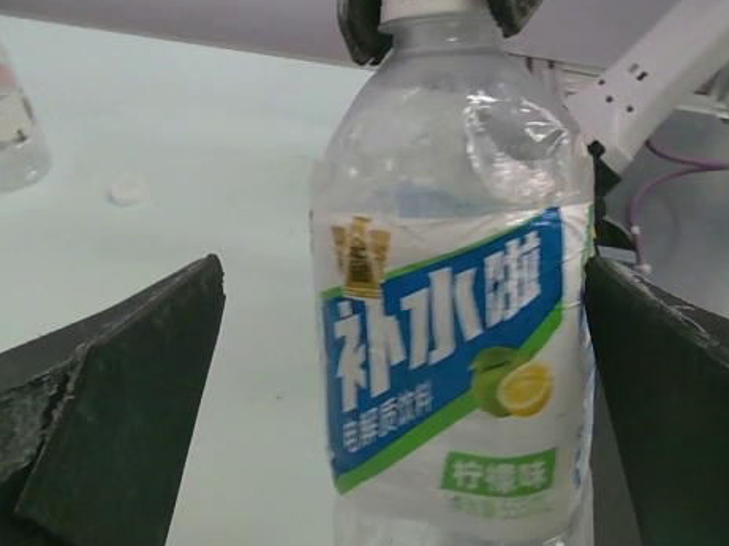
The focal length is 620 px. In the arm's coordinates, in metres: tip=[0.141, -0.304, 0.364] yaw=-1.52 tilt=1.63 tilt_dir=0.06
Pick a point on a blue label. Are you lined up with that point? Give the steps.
Blue label: at (400, 350)
Where the gripper would land, going straight down: (401, 274)
Offset right in the picture ≈ 0.001 m
Offset up in the picture ≈ -0.022 m
Picture right, in the arm's axes = (cos(yaw), sin(yaw)) = (cos(-1.52), sin(-1.52)) = (0.051, -0.999)
Picture up, in the arm's axes = (-sin(yaw), cos(yaw)) = (0.999, 0.051)
Move = offset right × picture right + offset up × picture up = 0.001 × (0.051, -0.999) + (-0.022) × (0.999, 0.051) = (-0.022, -0.002) m
Goal = tip + move = (0.141, -0.304) + (-0.022, -0.002) = (0.119, -0.306) m
Length of the move = √((-0.022)² + (-0.002)²) = 0.022 m
Lined up (within 0.02 m)? 0.022 ≥ 0.02, so no
